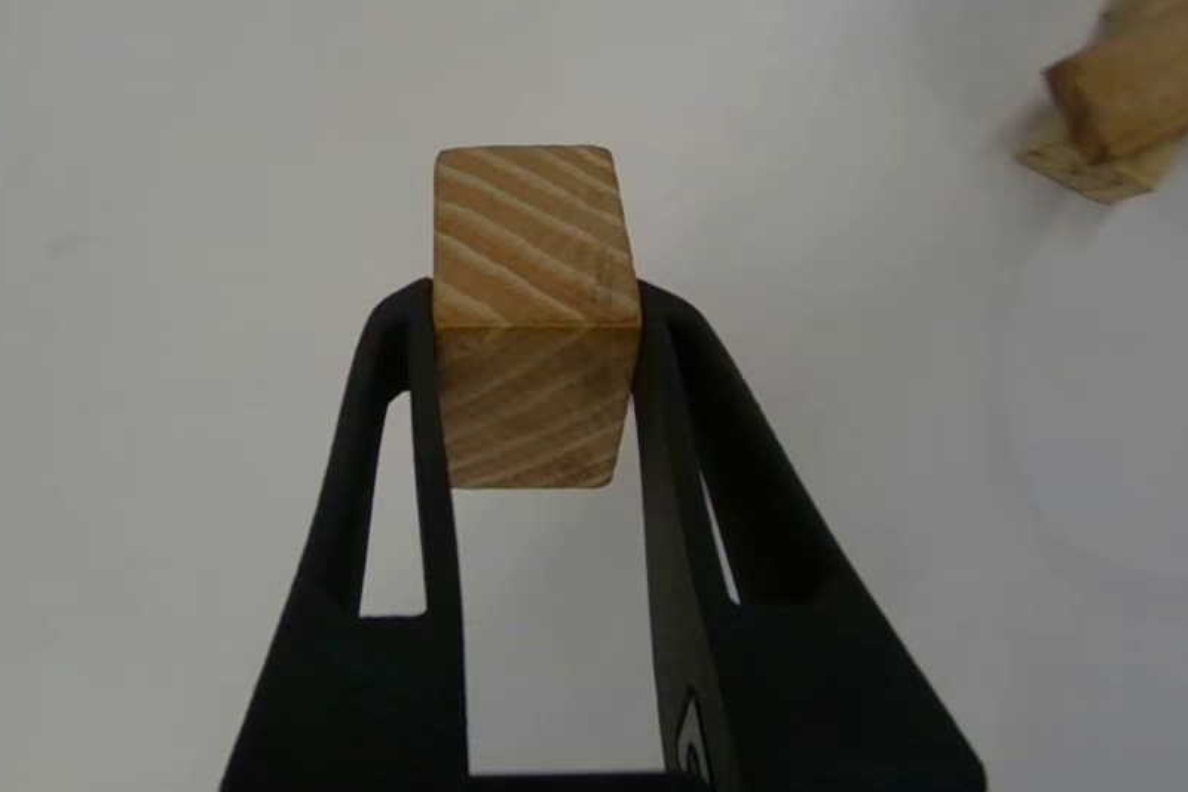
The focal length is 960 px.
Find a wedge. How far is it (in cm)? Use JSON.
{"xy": [526, 256], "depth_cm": 12.3}
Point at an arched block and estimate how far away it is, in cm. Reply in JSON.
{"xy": [1096, 170], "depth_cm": 26.8}
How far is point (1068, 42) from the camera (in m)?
0.292
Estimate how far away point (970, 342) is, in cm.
29.6
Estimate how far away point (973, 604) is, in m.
0.297
